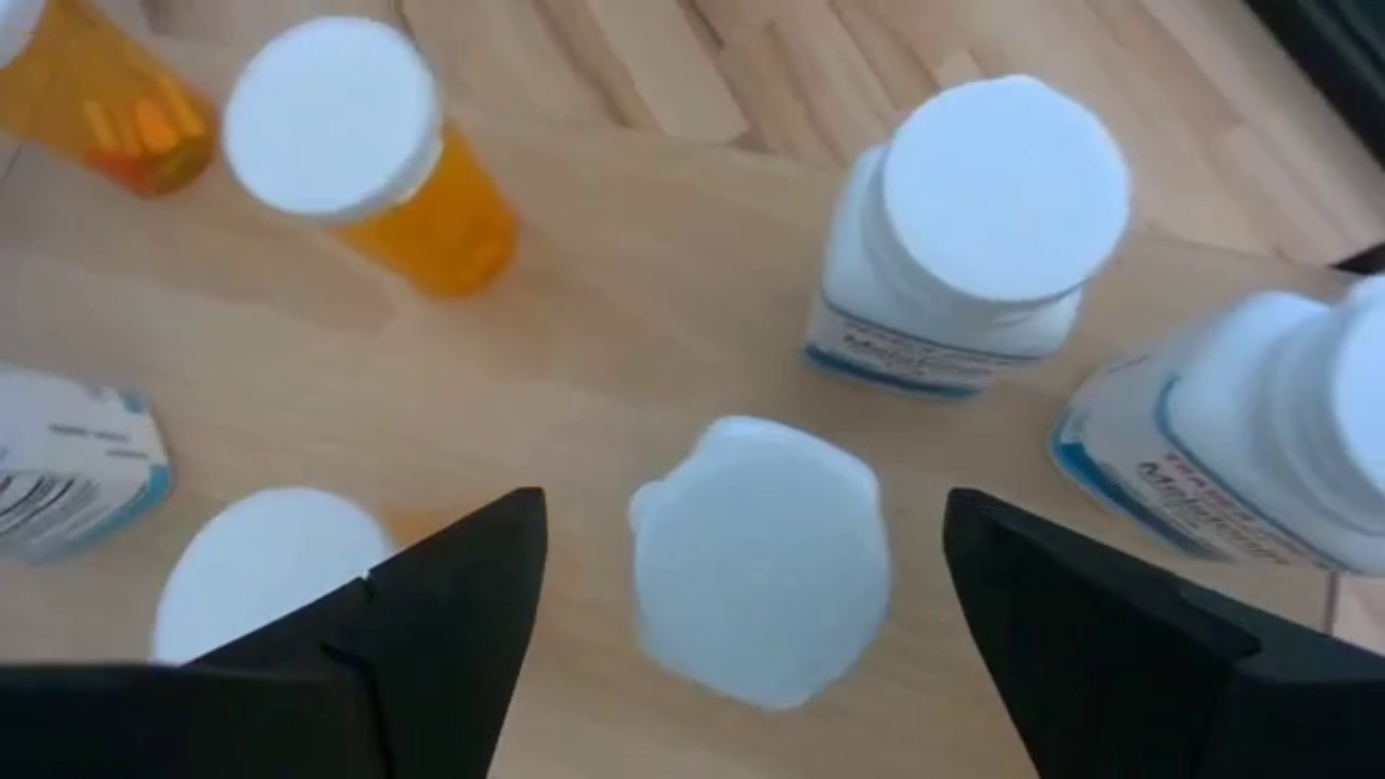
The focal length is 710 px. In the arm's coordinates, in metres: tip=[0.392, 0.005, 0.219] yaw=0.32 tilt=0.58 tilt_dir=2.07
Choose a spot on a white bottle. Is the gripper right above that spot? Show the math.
White bottle: pixel (63, 453)
Where the gripper would land: (755, 512)
Error right in the image: about -0.170 m
Error up in the image: about 0.015 m
Image right, in the arm's axes = (cos(yaw), sin(yaw)) = (cos(0.32), sin(0.32)) = (0.949, 0.315)
Image up, in the arm's axes = (-sin(yaw), cos(yaw)) = (-0.315, 0.949)
Move = error right * image right + error up * image up = -0.170 * (0.949, 0.315) + 0.015 * (-0.315, 0.949) = (-0.166, -0.039) m
New position = tip + move = (0.392, 0.005) + (-0.166, -0.039) = (0.226, -0.034) m
Distance to move = sqrt((-0.166)^2 + (-0.039)^2) = 0.171 m
Lined up (within 0.02 m)? 0.171 >= 0.02, so no
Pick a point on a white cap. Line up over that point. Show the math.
White cap: pixel (756, 557)
Where the gripper would land: (755, 512)
Error right in the image: about 0.000 m
Error up in the image: about -0.007 m
Image right, in the arm's axes = (cos(yaw), sin(yaw)) = (cos(0.32), sin(0.32)) = (0.949, 0.315)
Image up, in the arm's axes = (-sin(yaw), cos(yaw)) = (-0.315, 0.949)
Move = error right * image right + error up * image up = 0.000 * (0.949, 0.315) + (-0.007) * (-0.315, 0.949) = (0.002, -0.007) m
New position = tip + move = (0.392, 0.005) + (0.002, -0.007) = (0.394, -0.002) m
Distance to move = sqrt(0.002^2 + (-0.007)^2) = 0.007 m
Lined up before moving (within 0.02 m)? 0.007 < 0.02, so yes
